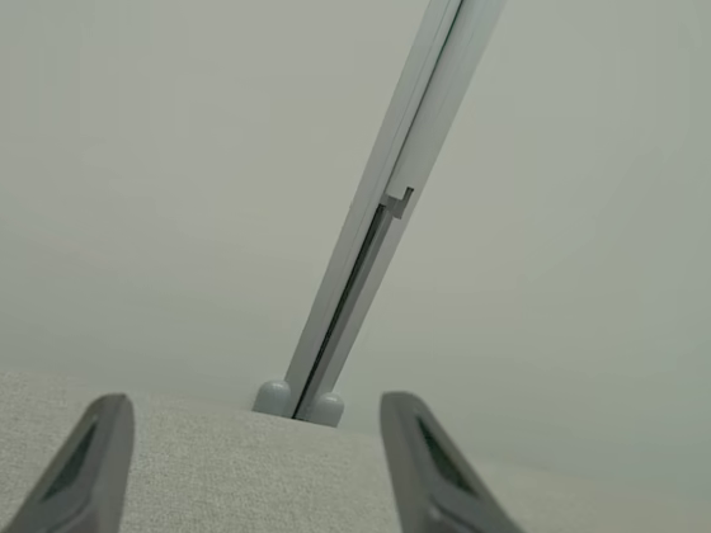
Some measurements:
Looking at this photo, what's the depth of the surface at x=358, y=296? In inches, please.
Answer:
29.4 in
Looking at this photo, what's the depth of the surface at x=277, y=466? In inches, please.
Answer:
13.9 in
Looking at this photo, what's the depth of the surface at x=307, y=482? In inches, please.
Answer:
13.5 in
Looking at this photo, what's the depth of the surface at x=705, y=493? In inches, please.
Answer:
39.3 in
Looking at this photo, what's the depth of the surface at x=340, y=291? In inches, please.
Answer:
29.2 in
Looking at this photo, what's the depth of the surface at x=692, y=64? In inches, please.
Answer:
29.6 in
